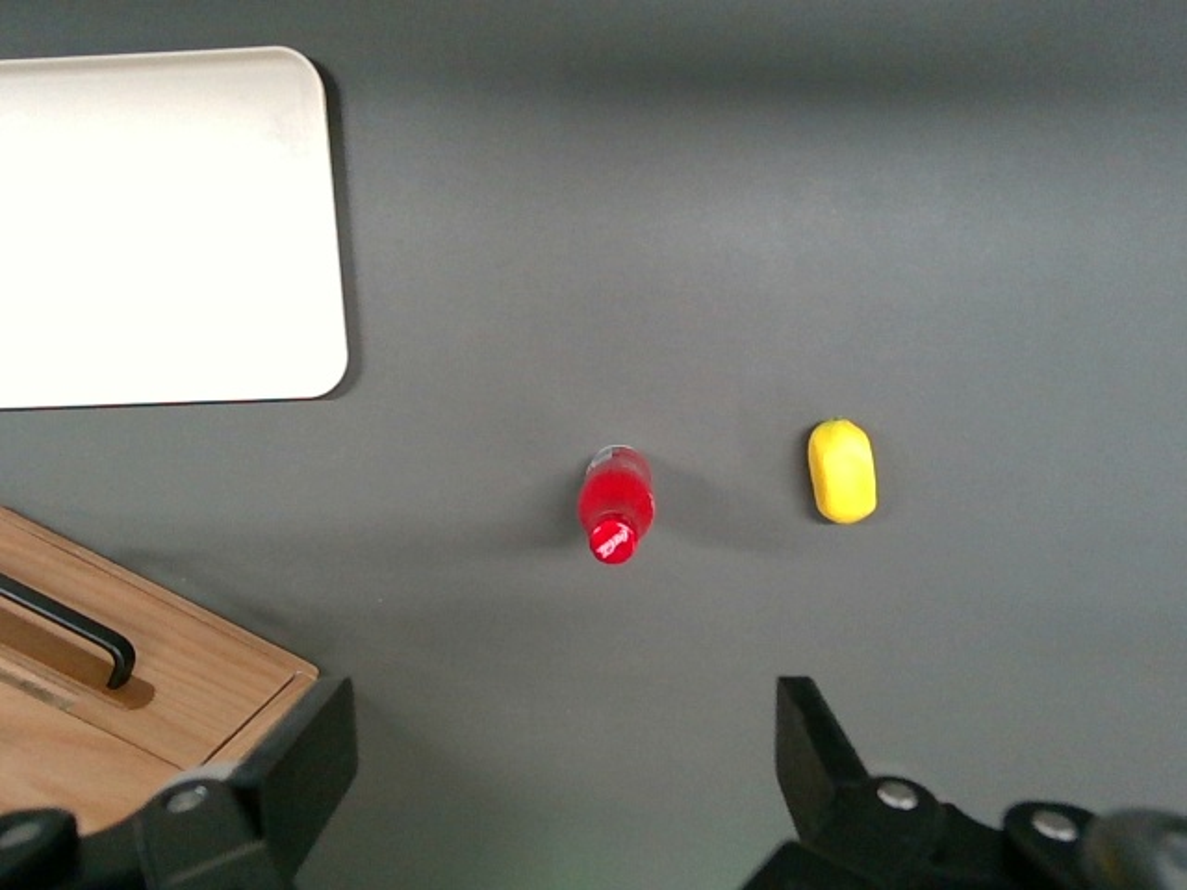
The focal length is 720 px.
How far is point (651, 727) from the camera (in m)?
0.626
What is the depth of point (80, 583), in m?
0.568
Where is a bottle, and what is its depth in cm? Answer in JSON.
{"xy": [616, 503], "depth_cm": 43.6}
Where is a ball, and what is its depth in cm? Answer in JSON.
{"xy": [839, 470], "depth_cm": 53.9}
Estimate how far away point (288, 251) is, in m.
0.567
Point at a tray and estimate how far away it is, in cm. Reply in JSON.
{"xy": [169, 223], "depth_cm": 56.7}
